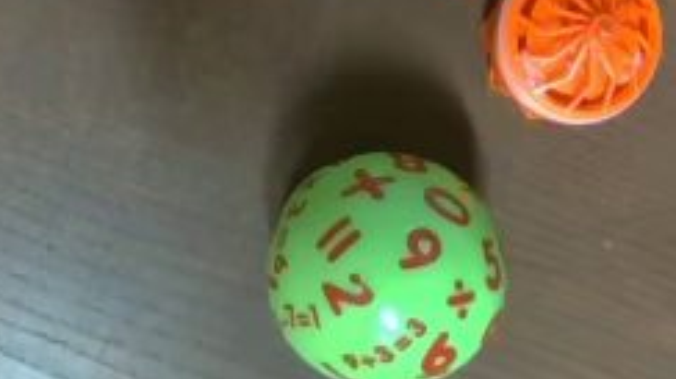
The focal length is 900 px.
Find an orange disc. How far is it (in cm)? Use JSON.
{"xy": [572, 31], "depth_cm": 26.3}
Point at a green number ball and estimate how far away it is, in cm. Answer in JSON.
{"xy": [386, 278], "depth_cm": 22.1}
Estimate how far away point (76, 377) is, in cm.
27.4
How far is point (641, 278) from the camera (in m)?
0.306
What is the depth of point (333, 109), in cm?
27.9
